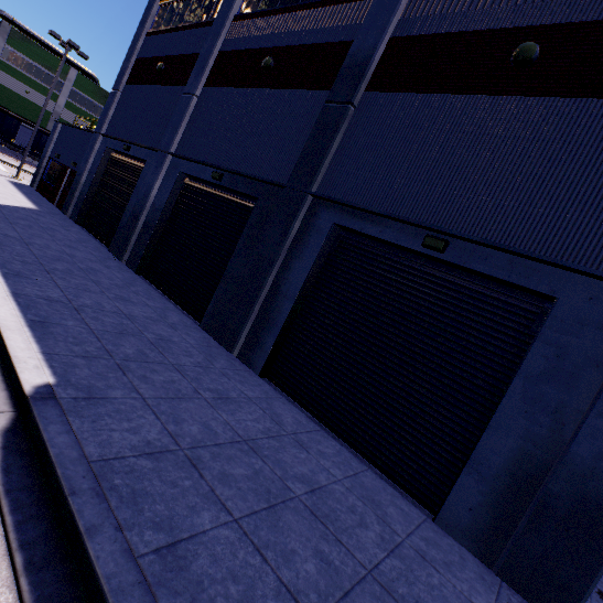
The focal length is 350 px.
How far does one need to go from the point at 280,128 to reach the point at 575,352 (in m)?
9.49

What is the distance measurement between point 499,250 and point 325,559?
5.81 m

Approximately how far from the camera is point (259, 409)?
284 inches

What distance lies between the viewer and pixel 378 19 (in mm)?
9349

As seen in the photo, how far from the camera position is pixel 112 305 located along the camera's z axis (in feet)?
29.3

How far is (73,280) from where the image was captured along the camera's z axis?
9339 mm

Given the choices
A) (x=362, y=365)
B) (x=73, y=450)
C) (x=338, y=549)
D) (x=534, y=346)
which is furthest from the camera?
(x=362, y=365)

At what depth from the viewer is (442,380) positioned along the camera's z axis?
23.4 ft

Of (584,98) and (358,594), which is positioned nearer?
(358,594)

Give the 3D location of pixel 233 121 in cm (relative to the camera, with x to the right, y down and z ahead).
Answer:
(-244, -639, 1244)

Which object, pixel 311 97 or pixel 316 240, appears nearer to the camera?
pixel 316 240

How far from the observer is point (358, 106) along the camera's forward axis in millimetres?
9373

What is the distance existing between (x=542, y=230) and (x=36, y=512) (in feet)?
26.7

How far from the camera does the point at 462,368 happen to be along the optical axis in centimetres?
698

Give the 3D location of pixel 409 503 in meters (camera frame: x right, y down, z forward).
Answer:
(1.95, 3.66, 6.49)

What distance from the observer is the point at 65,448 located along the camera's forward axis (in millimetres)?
3790

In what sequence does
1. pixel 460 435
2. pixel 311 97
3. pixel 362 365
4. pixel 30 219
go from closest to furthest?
pixel 460 435 < pixel 362 365 < pixel 311 97 < pixel 30 219

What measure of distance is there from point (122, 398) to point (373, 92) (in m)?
9.16

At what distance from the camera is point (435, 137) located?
796 cm

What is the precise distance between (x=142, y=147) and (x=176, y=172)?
3563mm

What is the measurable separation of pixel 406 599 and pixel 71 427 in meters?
4.46

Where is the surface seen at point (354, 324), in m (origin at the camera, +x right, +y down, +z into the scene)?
(1.25, 0.55, 8.48)

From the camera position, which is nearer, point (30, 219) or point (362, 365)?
point (362, 365)
